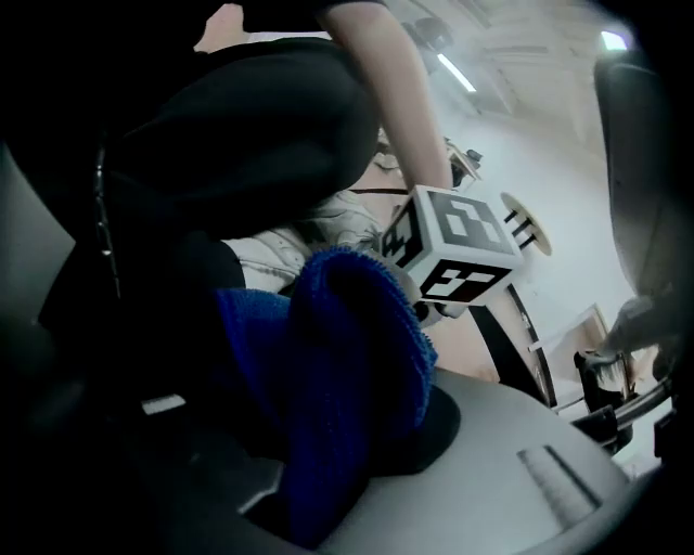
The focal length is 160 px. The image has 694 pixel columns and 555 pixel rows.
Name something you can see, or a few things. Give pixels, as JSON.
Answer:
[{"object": "blue cloth", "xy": [358, 324]}]

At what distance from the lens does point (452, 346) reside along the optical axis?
31.4 cm

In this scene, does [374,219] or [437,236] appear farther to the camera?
[374,219]

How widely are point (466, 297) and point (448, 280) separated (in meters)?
0.033

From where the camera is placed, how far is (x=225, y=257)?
0.088 meters

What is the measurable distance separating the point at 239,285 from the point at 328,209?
0.424ft

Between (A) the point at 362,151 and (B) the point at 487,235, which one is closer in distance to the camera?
(B) the point at 487,235

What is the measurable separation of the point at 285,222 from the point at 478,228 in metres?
0.155

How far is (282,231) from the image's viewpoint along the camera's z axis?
14.3 cm

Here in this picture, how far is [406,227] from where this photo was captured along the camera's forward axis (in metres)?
0.104

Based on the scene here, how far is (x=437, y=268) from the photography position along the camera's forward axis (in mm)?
82

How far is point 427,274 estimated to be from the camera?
8.9 cm

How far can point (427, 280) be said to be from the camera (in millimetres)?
93

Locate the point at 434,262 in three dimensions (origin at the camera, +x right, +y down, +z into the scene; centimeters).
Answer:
(4.6, -0.5, 7.9)

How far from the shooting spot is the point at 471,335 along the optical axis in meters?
0.363

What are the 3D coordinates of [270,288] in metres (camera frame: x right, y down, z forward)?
(-0.059, 0.013, 0.122)

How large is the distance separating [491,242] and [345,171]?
146mm

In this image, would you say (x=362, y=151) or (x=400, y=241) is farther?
(x=362, y=151)
